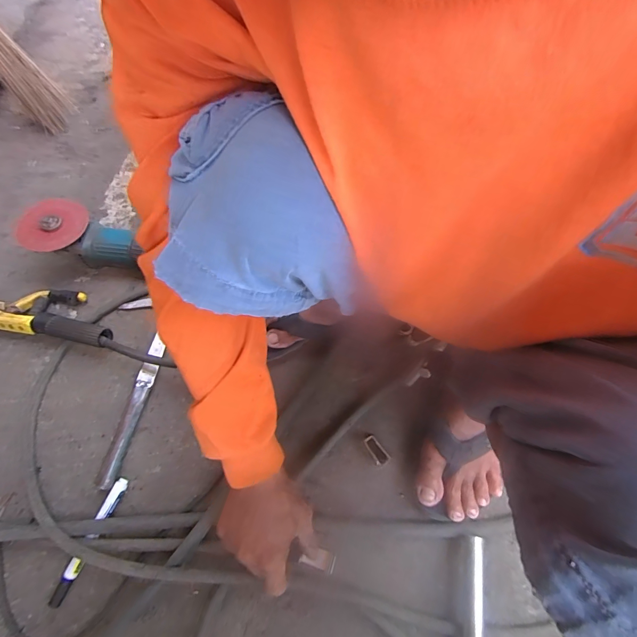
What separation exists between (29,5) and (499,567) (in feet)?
5.533

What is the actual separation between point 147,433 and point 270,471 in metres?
0.231

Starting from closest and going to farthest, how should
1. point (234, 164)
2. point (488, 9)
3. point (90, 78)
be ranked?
point (488, 9) < point (234, 164) < point (90, 78)

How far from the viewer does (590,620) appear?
4.92 inches

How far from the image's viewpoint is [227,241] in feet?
0.585

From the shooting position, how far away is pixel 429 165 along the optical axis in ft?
0.488

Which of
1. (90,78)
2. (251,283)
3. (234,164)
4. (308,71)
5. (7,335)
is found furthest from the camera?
(90,78)

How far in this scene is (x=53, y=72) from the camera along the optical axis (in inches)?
36.78

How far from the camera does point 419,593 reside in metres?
0.428

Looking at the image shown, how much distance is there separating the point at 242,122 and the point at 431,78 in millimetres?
90

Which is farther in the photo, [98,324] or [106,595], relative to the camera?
[98,324]

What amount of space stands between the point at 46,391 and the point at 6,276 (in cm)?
24.3

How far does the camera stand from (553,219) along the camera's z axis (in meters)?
0.153

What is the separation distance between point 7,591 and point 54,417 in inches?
7.93

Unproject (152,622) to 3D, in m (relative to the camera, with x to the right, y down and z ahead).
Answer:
(-0.190, 0.349, 0.426)

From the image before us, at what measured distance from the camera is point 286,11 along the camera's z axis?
146 mm

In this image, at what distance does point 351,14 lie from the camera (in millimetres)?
128

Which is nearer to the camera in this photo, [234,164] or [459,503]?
[234,164]

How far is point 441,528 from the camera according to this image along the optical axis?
1.490 feet

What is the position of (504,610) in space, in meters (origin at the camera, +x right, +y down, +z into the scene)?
(0.215, 0.338, 0.430)

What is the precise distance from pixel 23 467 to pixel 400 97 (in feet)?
2.020

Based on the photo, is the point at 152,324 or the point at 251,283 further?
the point at 152,324

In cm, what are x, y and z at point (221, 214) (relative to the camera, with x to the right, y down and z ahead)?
(-4.6, -4.9, 17.7)
